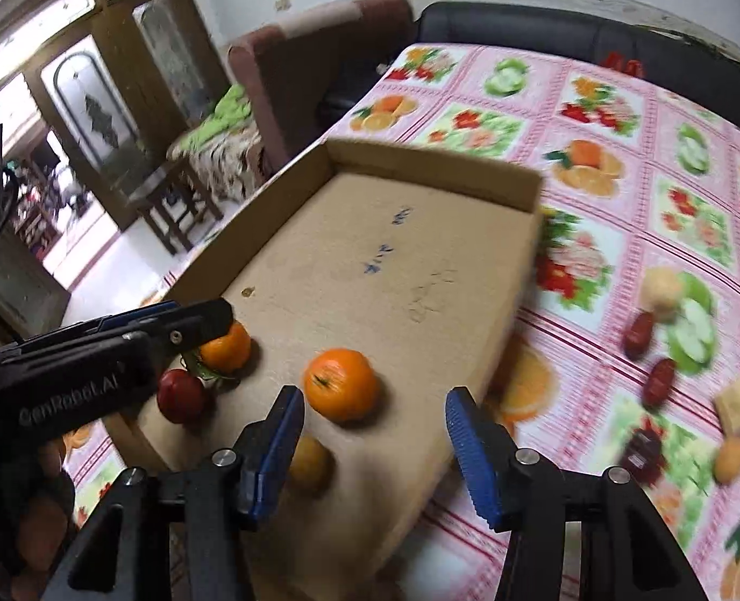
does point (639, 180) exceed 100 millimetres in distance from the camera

yes

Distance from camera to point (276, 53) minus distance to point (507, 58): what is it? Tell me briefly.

Point (276, 53) is more remote from the camera than point (507, 58) by 595 millimetres.

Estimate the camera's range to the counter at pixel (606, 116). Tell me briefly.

From where the picture was taken, the counter at pixel (606, 116) is about 256 millimetres away.

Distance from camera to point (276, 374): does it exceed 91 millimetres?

yes

